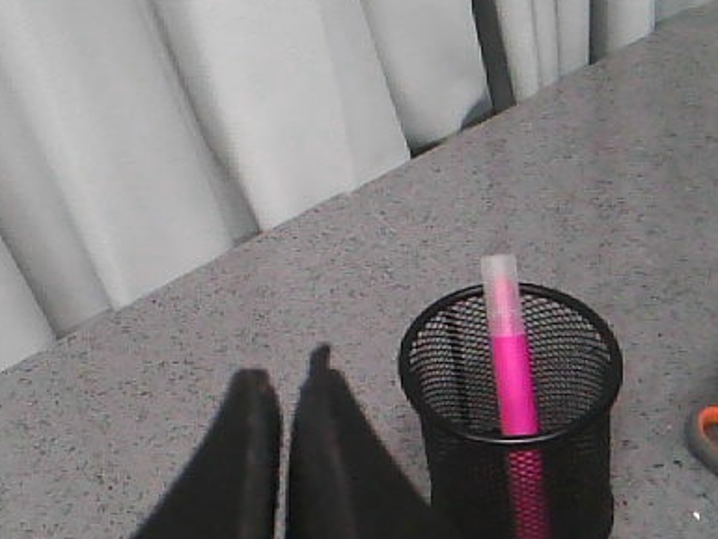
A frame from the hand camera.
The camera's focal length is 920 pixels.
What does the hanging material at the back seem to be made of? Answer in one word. Fabric
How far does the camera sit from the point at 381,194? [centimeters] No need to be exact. 65 centimetres
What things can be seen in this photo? Mesh holder, pink marker, white curtain, speckled surface, gripper, part of an orange and grey object
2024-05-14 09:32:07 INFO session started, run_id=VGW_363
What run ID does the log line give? The run ID is VGW_363.
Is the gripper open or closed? The gripper looks closed or nearly closed.
